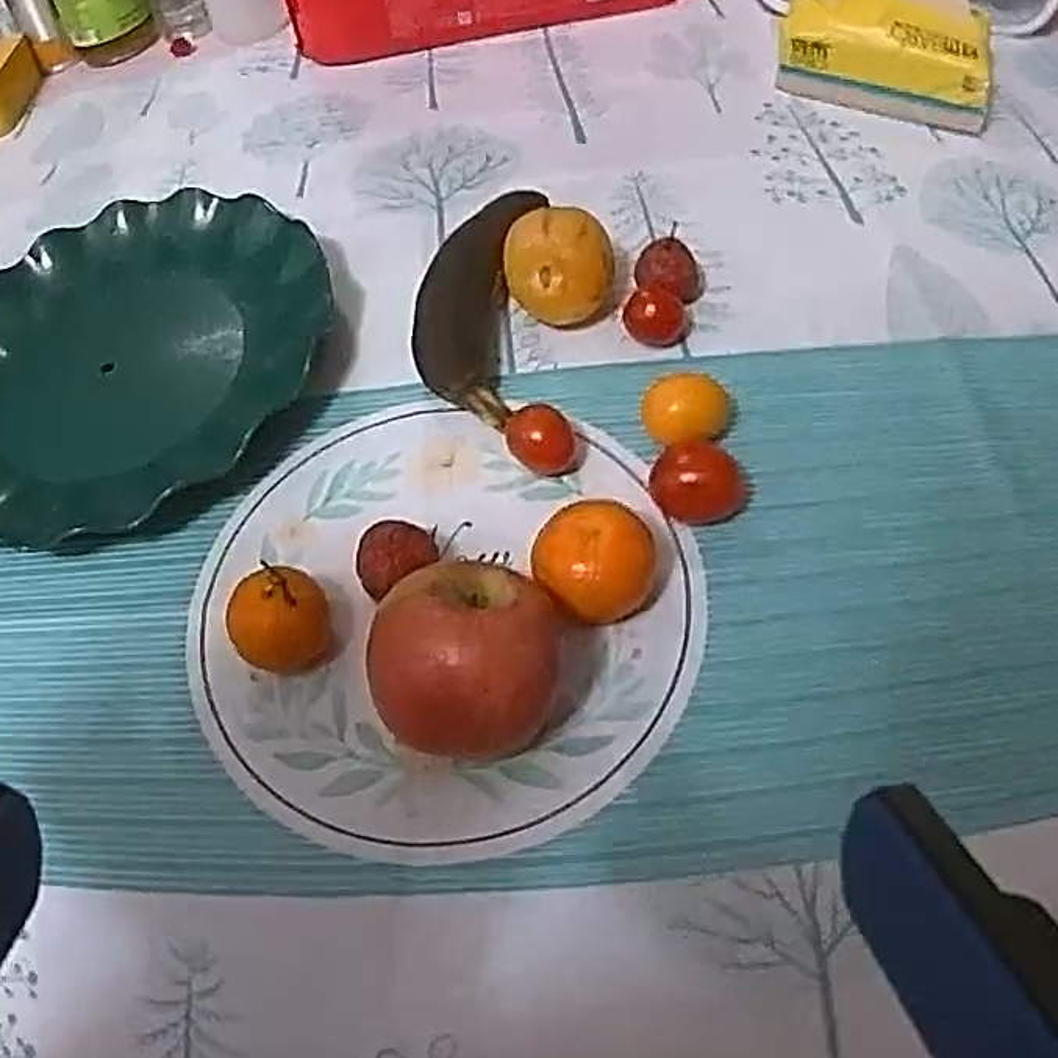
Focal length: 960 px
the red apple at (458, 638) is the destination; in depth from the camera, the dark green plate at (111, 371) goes closer
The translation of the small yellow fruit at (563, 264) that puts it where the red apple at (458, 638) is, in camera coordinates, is 4.9 cm left, 15.0 cm down and 11.3 cm back.
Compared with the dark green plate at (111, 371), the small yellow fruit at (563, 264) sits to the right in the photo.
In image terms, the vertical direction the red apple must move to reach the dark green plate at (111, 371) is up.
